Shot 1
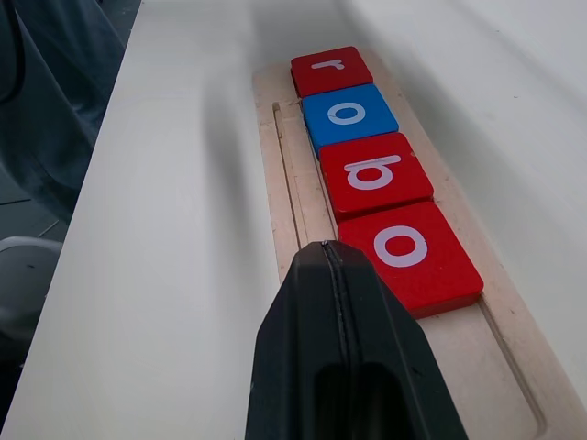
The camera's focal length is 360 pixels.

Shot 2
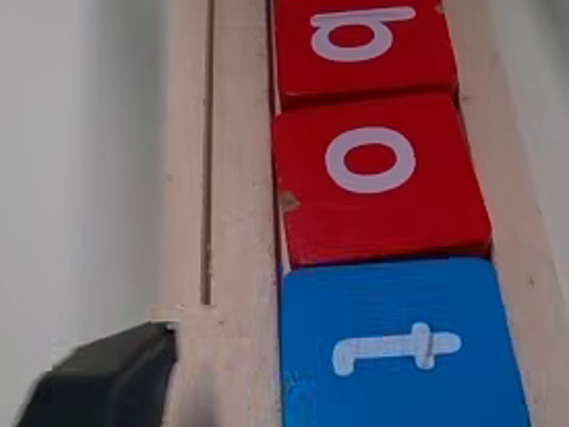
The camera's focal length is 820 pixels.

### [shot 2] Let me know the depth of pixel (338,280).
11.6 cm

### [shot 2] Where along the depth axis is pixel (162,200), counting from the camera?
15.0 cm

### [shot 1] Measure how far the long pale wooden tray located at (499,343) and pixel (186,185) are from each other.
12.2 cm

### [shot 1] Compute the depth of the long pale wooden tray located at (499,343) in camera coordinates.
9.2 cm

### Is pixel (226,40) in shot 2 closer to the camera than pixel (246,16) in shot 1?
Yes

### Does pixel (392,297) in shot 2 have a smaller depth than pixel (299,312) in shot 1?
No

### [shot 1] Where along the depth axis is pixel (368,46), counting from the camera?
19.6 cm

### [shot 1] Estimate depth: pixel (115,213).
14.6 cm

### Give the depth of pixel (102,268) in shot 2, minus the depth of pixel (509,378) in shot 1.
5.6 cm

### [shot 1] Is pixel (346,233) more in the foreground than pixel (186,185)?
Yes

